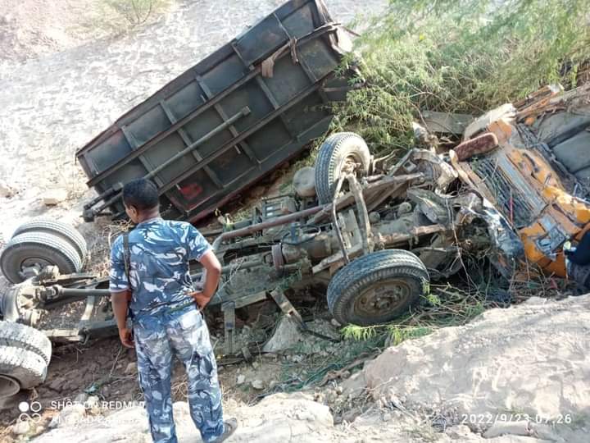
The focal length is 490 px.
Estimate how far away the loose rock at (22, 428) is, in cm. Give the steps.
Edges: (12, 427), (30, 427)
Real size ≈ 16.7 cm
Apparent size = 30 - 12 = 18 px
Distance = focal length * real size / apparent size = 490 * 16.7 / 18 = 454.6 cm
